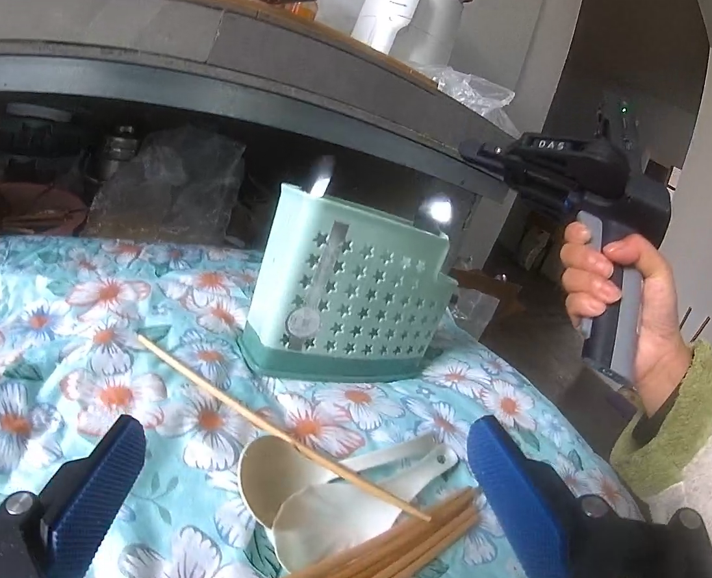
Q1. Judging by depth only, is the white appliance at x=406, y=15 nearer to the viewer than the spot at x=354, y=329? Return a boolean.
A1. False

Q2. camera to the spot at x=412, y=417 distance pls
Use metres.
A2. 0.312 metres

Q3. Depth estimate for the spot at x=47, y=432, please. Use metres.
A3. 0.168 metres

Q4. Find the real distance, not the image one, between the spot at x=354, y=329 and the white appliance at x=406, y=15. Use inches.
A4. 26.5 inches

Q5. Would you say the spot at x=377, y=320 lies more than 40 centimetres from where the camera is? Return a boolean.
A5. False

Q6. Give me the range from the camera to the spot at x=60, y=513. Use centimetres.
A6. 5.4 centimetres

